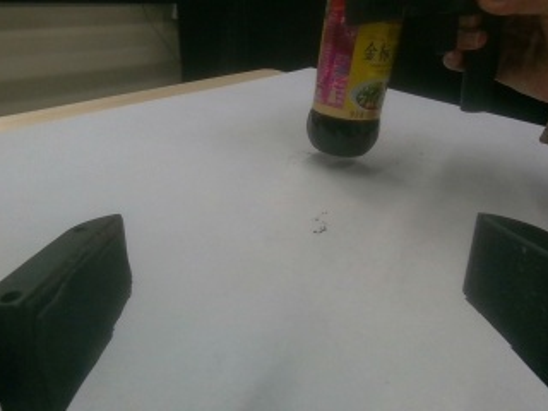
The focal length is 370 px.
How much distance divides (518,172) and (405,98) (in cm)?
24.7

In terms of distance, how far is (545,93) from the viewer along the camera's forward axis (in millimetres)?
297

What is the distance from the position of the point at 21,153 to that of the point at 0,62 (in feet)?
4.032

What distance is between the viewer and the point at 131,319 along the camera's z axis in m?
0.187

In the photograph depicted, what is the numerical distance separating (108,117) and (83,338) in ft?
1.280

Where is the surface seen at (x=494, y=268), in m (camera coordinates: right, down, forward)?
(0.050, 0.014, 0.087)

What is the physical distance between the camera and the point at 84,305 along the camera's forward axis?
70mm

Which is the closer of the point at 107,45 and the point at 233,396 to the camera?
the point at 233,396

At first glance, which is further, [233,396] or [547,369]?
[233,396]

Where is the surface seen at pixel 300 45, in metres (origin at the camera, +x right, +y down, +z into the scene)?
(0.079, -0.488, 1.132)

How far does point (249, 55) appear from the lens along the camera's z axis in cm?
131.3

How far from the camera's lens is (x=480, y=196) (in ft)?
1.114

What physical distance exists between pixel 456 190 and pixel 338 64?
15.9 cm

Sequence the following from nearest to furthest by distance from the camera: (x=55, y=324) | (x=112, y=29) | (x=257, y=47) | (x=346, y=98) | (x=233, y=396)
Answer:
(x=55, y=324) → (x=233, y=396) → (x=346, y=98) → (x=257, y=47) → (x=112, y=29)

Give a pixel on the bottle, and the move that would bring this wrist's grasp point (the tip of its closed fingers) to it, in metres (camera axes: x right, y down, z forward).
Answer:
(348, 84), offset (0.054, -0.104, 0.184)

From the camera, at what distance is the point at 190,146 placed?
0.367 meters

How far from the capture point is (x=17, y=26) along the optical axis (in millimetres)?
1225

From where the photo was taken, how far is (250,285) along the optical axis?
21.7 cm
